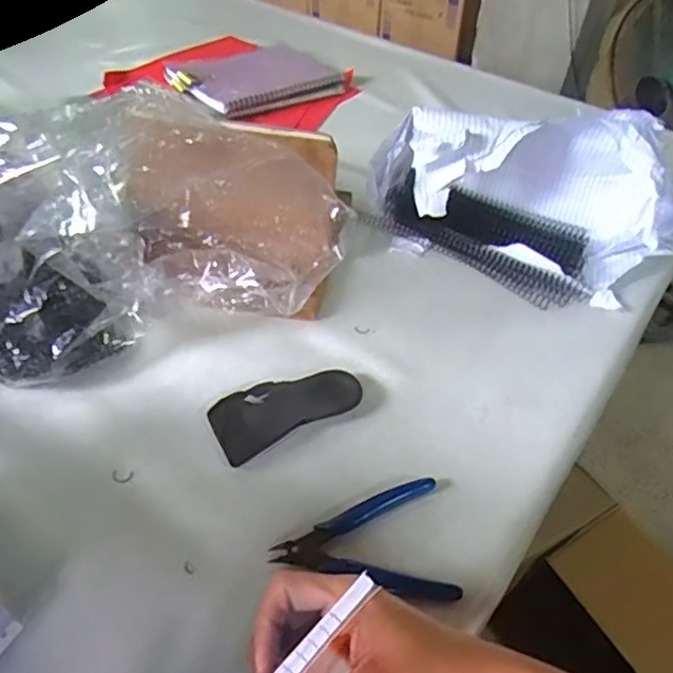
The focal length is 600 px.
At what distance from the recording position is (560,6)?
1272mm

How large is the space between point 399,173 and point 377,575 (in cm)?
45.1

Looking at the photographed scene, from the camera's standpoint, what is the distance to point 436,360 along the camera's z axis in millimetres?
528

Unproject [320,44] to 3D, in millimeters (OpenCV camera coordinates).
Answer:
(-28, -494, 1012)

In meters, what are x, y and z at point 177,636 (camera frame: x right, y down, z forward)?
(-0.096, 0.181, 0.359)

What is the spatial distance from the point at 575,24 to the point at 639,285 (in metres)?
0.942

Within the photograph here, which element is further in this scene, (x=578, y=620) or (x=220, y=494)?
(x=578, y=620)

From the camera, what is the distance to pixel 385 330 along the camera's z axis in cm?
55.2

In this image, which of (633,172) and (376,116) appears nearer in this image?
(633,172)

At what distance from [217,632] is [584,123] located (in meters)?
0.552

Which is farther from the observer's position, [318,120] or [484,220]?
[318,120]

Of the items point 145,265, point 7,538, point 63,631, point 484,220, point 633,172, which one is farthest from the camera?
point 484,220

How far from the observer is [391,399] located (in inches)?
19.50

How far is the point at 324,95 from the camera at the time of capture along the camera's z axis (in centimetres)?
85.7

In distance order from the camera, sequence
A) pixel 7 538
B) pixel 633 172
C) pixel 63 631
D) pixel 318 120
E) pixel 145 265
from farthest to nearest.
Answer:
pixel 318 120
pixel 633 172
pixel 145 265
pixel 7 538
pixel 63 631

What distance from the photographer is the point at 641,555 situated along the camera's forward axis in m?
0.967

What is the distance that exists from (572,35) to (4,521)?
54.84 inches

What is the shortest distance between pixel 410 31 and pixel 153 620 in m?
1.679

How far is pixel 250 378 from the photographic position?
1.641 feet

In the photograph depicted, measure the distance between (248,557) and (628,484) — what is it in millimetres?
1204

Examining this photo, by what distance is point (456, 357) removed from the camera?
0.535 meters

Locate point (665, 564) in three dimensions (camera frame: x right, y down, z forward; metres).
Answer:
(0.525, 0.365, 0.954)

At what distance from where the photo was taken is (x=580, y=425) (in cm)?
50.7
